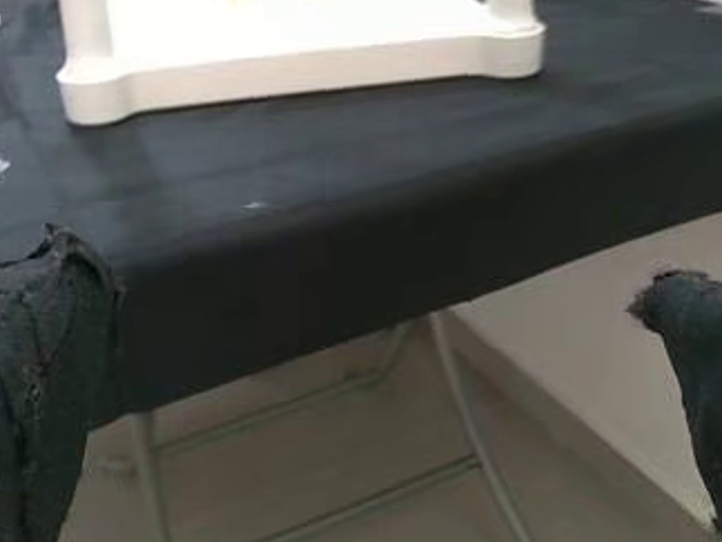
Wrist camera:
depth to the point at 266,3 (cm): 86
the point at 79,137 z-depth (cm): 62
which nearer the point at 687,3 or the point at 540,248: point at 540,248
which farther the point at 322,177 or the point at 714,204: point at 714,204
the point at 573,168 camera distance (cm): 56
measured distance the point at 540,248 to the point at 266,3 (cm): 43
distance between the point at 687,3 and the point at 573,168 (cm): 41
